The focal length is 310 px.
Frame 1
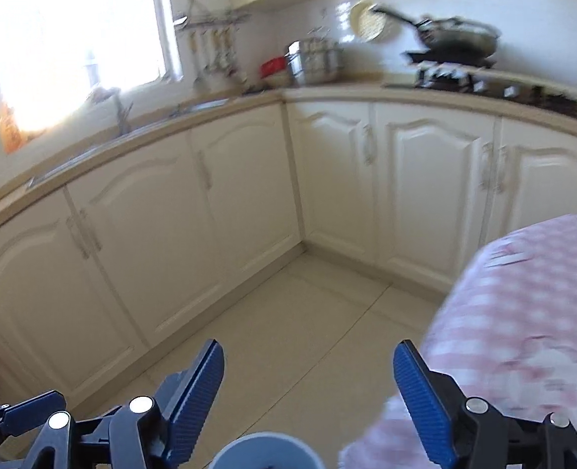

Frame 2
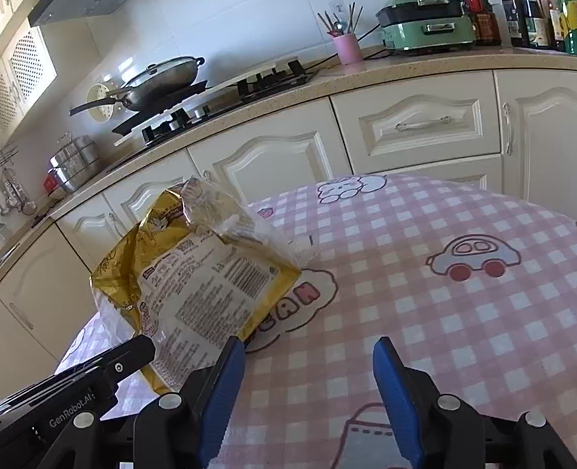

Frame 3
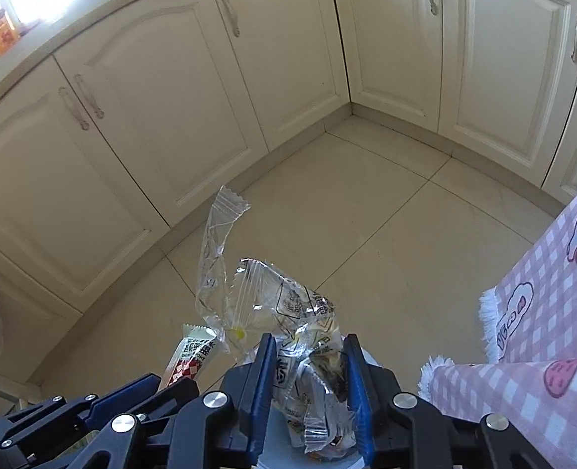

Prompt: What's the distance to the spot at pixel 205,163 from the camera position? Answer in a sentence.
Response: From the viewpoint of this photo, the spot at pixel 205,163 is 92.0 centimetres away.

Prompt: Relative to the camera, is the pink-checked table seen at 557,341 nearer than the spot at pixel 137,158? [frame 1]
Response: Yes.

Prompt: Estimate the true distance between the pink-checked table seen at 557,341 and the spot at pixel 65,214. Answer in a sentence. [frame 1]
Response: The segment joining the pink-checked table seen at 557,341 and the spot at pixel 65,214 has a length of 99.5 centimetres.

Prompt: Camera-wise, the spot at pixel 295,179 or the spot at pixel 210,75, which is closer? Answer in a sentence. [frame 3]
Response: Looking at the spot at pixel 295,179 and the spot at pixel 210,75, what sits nearer the lens is the spot at pixel 210,75.

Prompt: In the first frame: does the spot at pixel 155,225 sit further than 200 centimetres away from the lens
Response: No.

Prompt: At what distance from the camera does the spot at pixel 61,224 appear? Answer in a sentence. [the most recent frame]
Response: The spot at pixel 61,224 appears at a camera distance of 68.0 centimetres.

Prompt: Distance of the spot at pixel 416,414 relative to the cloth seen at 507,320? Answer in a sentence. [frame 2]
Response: The cloth seen at 507,320 and the spot at pixel 416,414 sit about 12.1 centimetres from each other.

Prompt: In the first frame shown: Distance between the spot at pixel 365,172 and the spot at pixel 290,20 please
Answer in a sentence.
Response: The actual distance between the spot at pixel 365,172 and the spot at pixel 290,20 is close to 118.4 centimetres.

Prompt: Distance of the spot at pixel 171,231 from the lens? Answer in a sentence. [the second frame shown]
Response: Seen from the camera, the spot at pixel 171,231 lies at a depth of 19.8 centimetres.

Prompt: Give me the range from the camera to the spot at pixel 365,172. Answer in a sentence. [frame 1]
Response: From where the picture was taken, the spot at pixel 365,172 is about 104.6 centimetres away.

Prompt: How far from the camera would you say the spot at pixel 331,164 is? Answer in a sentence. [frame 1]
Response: From where the picture was taken, the spot at pixel 331,164 is about 114.4 centimetres away.

